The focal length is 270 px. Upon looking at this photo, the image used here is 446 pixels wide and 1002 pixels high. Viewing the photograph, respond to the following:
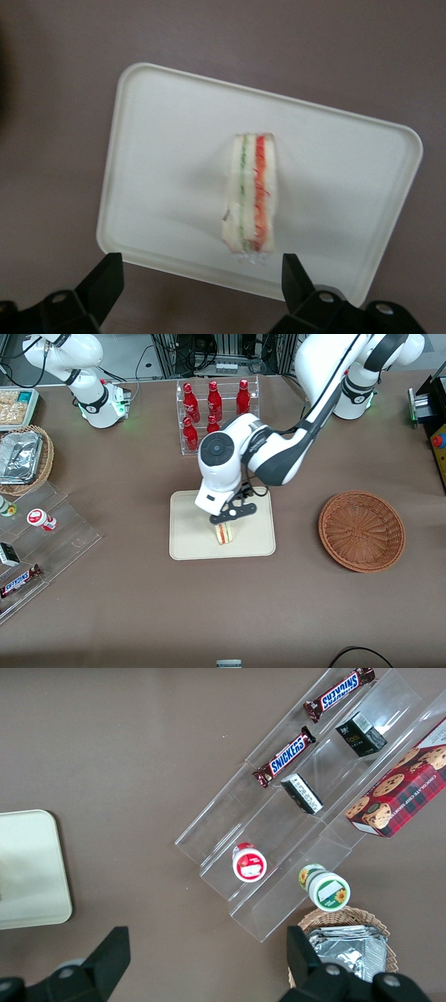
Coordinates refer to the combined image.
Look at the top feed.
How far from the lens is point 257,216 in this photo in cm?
32.2

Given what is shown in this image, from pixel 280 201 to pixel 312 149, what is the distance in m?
0.079

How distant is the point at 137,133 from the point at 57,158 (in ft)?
0.394

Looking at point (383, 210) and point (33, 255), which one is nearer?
point (383, 210)

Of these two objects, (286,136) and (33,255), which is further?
(33,255)

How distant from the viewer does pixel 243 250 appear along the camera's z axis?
332mm

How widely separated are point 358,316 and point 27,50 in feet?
1.418

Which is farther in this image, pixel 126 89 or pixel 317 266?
pixel 317 266

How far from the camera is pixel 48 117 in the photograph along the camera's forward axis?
0.353 m

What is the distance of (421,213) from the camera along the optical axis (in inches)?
13.63

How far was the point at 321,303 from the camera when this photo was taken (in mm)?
100

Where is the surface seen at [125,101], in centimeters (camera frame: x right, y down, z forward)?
(-12.5, -8.8, 34.0)

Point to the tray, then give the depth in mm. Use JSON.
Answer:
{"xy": [161, 112], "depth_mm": 341}

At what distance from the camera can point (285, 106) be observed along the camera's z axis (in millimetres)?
331

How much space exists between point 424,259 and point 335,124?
0.220 m

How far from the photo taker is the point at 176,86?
0.334 m

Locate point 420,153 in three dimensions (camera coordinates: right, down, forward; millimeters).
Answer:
(240, -21, 329)

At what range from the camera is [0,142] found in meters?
0.363
